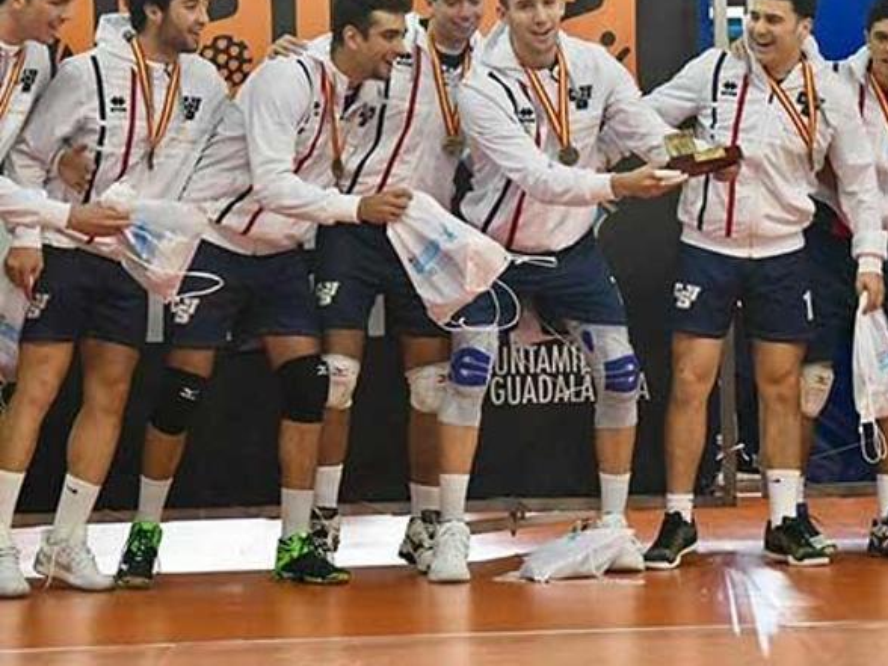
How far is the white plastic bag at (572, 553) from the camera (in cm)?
1340.2
